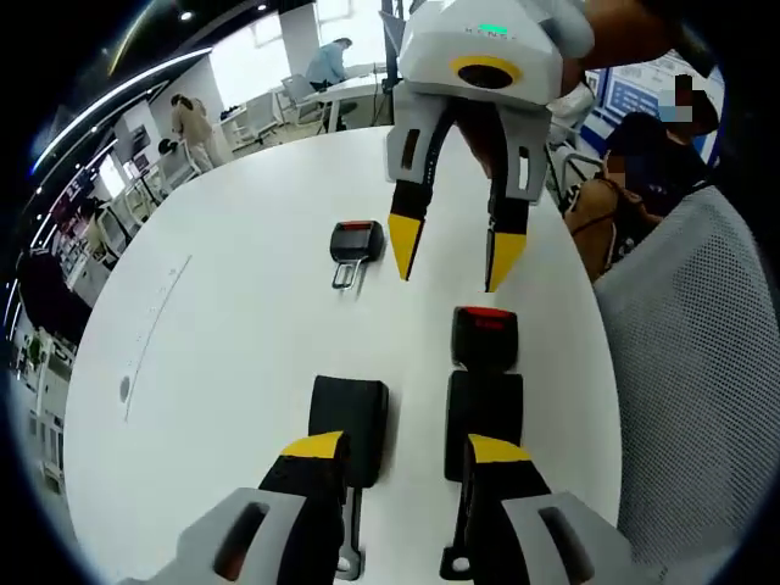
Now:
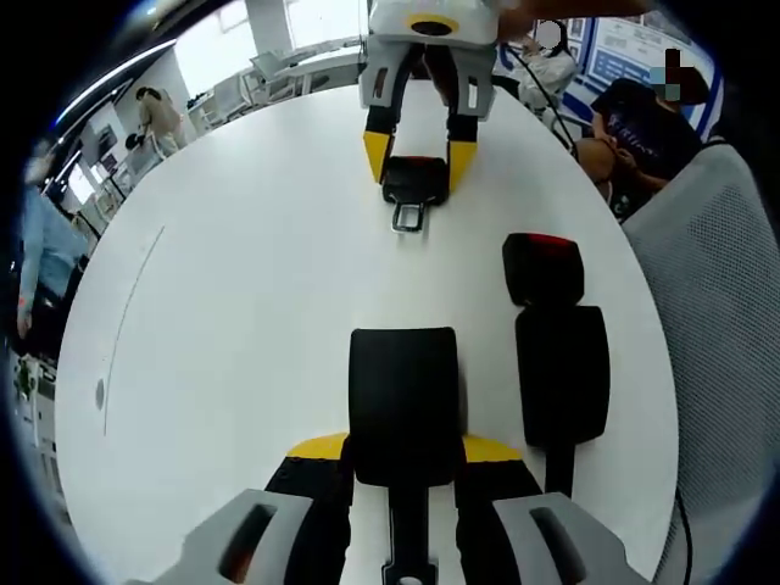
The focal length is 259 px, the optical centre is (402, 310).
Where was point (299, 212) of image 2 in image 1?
[304, 260]
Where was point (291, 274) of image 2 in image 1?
[293, 314]
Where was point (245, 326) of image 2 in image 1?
[254, 349]
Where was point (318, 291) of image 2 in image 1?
[311, 330]
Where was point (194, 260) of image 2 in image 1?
[217, 287]
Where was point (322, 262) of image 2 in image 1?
[317, 307]
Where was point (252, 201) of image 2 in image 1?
[269, 243]
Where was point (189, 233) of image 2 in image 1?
[214, 262]
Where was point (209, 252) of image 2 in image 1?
[230, 283]
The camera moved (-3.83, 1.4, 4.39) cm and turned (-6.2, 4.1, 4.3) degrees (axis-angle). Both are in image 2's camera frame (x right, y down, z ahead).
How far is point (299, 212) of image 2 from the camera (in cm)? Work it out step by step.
Same point in image 1: (304, 260)
Lens distortion: too large to triangulate
Depth by eye ≈ 21.1 cm
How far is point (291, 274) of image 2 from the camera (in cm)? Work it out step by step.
Same point in image 1: (293, 314)
Lens distortion: too large to triangulate
Depth by eye ≈ 18.1 cm
